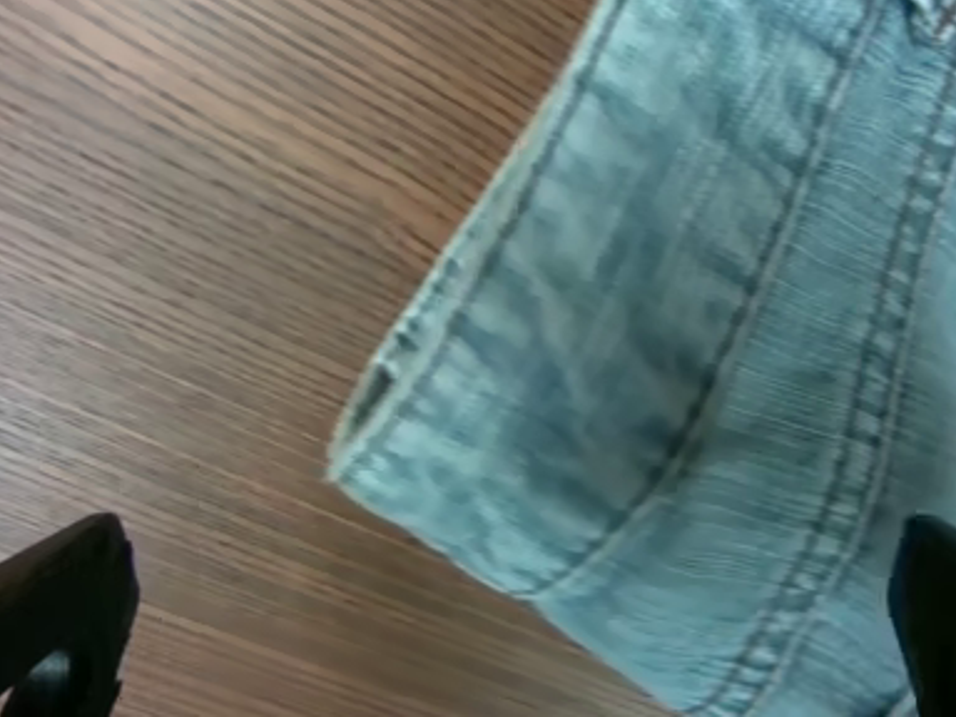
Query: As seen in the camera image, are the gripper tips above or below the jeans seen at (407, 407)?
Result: below
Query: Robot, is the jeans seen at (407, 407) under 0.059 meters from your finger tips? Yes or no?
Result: yes
